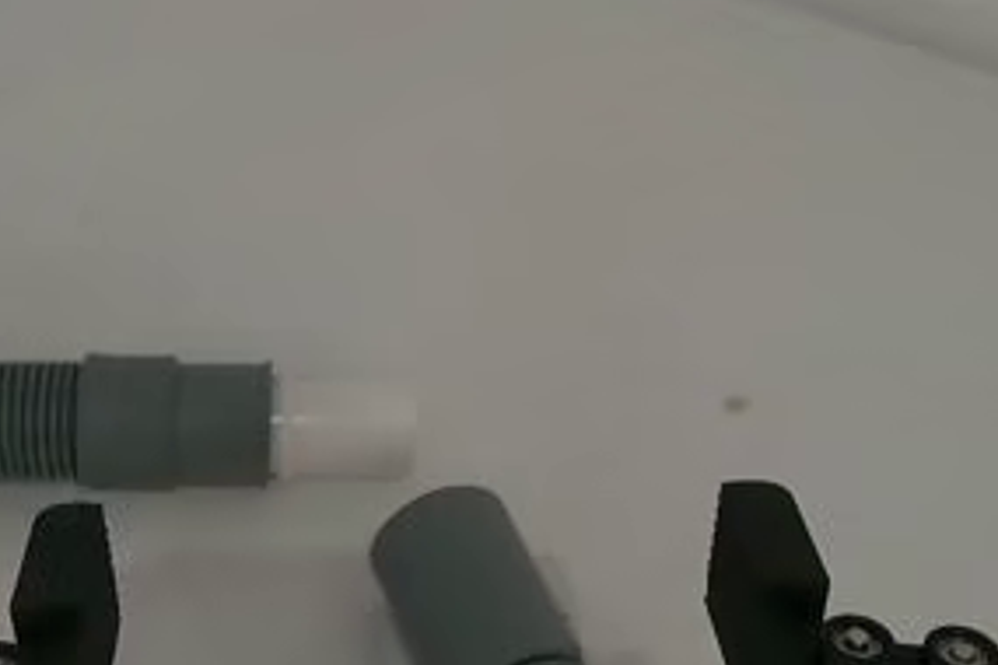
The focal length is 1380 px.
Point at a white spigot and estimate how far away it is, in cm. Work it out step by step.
Location: (330, 428)
Opposite edges: (274, 428), (414, 428)
Apparent span = 414 - 274 = 140 px
Physical span ≈ 2.8 cm
Depth = focal length · physical span / apparent span = 1380 · 2.8 / 140 = 27.6 cm
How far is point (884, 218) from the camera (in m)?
0.332
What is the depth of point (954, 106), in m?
0.364
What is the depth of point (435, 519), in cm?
24.8
